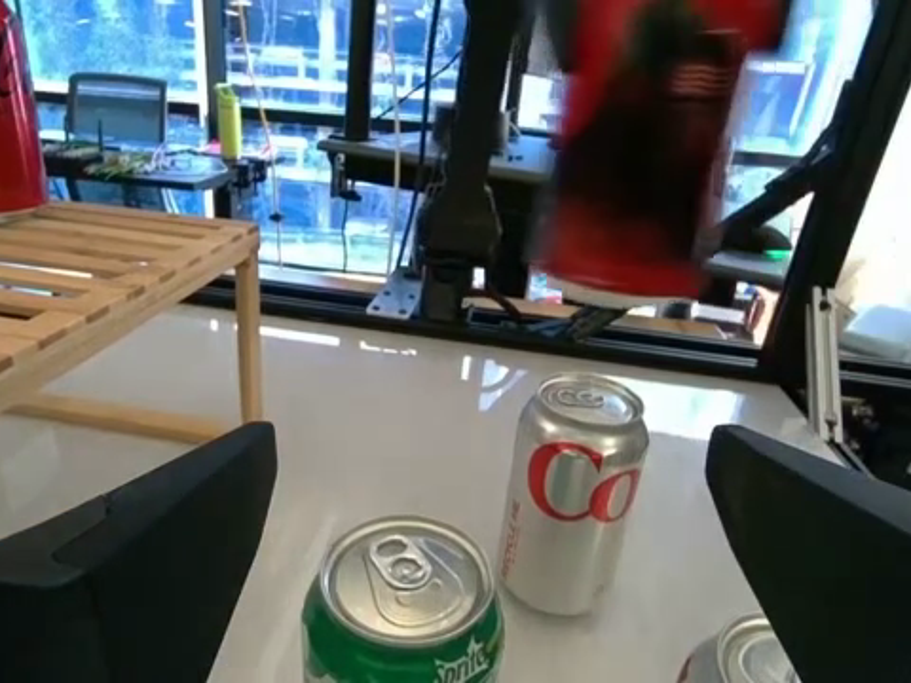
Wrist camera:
Which would survive longer if the image were gradually cropped from the left: the silver cola can @ (572, 496) or the green can @ (401, 608)?
Answer:
the silver cola can
If you set aside whichever of the silver cola can @ (572, 496) and the green can @ (401, 608) is farther from the camera, is the silver cola can @ (572, 496) what remains?
Answer:
no
If a gripper meant to grasp the leftmost of the silver cola can @ (572, 496) or the green can @ (401, 608) in the image slipped onto the other one, which did it end up grasping?
Answer:
the silver cola can
